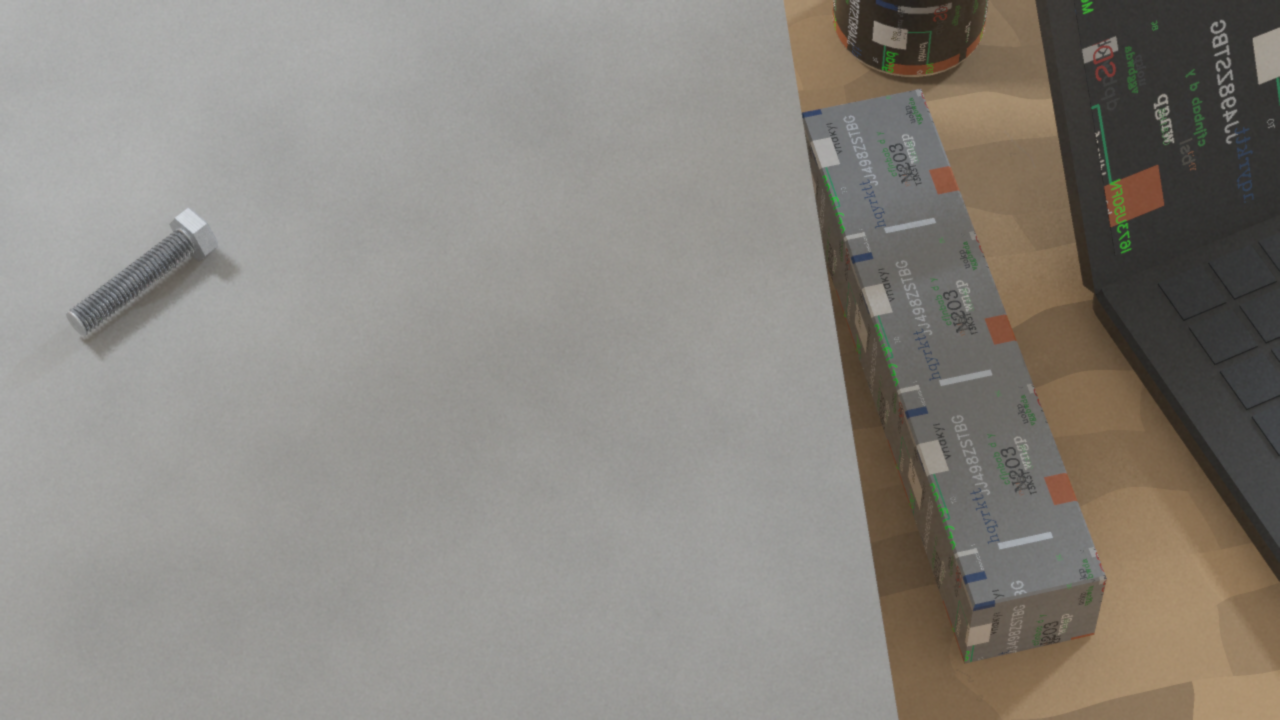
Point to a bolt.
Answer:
(145, 271)

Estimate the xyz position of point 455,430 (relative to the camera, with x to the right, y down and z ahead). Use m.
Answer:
(-0.046, 0.018, 0.804)

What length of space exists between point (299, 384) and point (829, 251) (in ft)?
0.907

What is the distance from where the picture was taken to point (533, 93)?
86.5 cm

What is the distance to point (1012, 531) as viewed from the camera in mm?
952

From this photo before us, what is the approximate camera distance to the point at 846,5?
42.53 inches

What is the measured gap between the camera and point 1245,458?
0.994m

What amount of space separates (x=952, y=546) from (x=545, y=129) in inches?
7.50

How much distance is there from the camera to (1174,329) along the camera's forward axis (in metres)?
1.022

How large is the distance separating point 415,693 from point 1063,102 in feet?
1.113

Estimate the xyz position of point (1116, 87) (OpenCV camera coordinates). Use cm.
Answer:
(14.9, -8.5, 100.2)

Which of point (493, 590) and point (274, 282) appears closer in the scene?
point (493, 590)

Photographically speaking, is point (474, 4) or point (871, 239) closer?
point (474, 4)

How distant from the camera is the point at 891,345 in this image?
0.990 m

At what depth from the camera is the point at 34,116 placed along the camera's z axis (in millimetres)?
861

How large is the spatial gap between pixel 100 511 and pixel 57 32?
15.6 centimetres

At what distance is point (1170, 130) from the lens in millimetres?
1016
